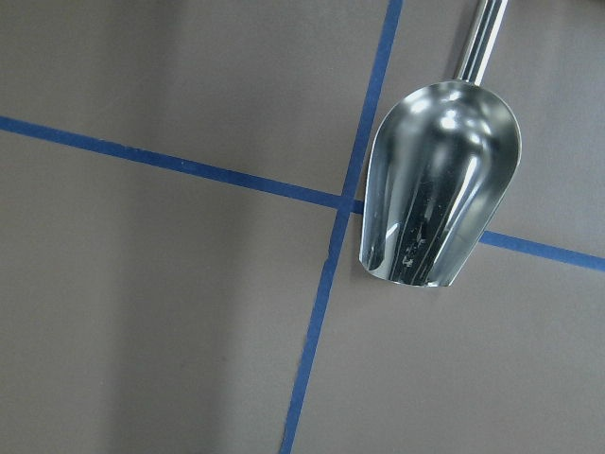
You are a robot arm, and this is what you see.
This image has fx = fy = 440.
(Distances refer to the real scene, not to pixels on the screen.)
Measured point to point, point (447,30) and point (135,96) are 234 millimeters apart.
Between point (393,127) and point (310,356), the one lying at greater depth is point (310,356).
From the viewpoint of this photo, point (232,128) is 324 millimeters away.
Point (135,96) sits 321 millimeters from the camera.
The z-distance from the camera to point (447,30) is 320 millimeters.
The distance from the camera to point (212,283) comes out to 334 millimeters.
